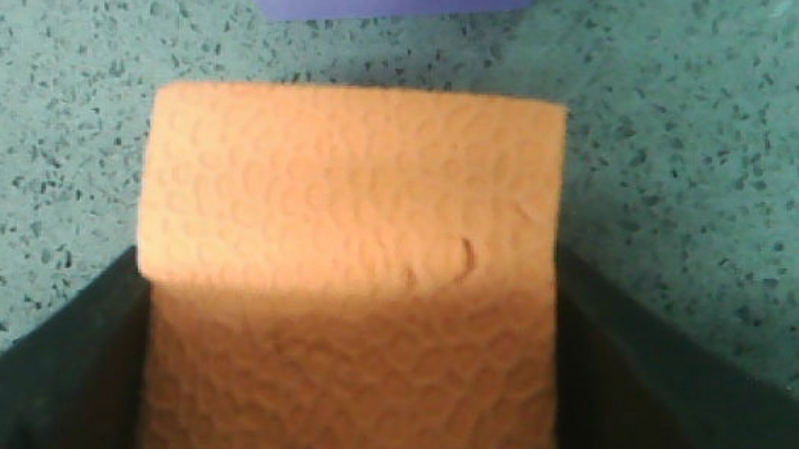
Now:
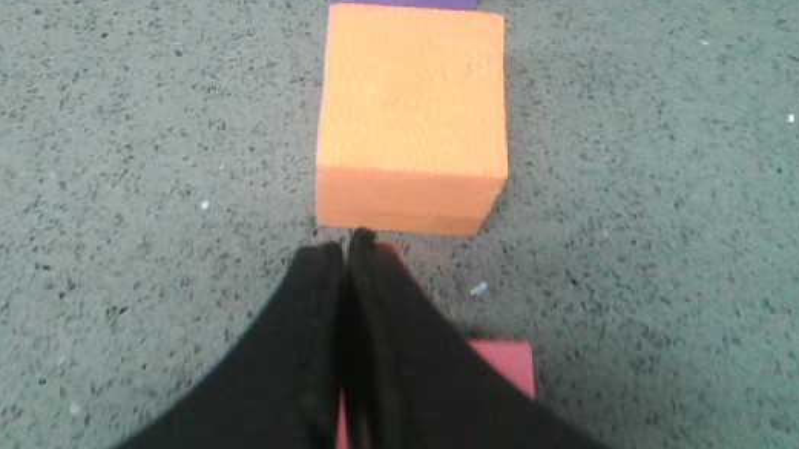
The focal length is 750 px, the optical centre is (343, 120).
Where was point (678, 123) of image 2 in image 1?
out of view
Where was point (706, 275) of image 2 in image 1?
out of view
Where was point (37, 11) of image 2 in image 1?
out of view
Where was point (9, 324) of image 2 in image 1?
out of view
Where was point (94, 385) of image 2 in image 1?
out of view
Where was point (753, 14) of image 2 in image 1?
out of view
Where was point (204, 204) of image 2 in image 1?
hidden
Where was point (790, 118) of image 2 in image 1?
out of view
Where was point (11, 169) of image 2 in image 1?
out of view
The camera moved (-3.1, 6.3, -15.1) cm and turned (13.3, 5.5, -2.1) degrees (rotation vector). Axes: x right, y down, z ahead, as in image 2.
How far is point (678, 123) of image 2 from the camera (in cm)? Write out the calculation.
In image 1: out of view, so can't triangulate
Depth: about 30.5 cm
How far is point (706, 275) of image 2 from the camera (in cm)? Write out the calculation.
In image 1: out of view, so can't triangulate
Depth: about 27.8 cm
